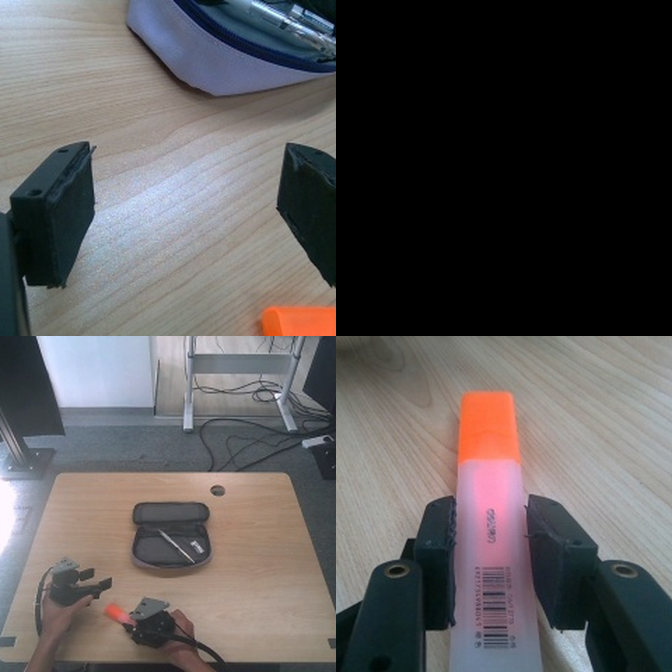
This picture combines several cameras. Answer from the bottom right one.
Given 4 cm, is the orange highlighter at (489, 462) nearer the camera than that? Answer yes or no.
no
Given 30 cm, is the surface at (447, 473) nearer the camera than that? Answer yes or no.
yes
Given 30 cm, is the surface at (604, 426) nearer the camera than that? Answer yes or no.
yes
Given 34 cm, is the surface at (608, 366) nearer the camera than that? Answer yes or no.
yes
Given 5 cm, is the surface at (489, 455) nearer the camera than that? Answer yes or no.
no
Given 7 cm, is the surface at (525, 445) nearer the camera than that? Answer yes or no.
no
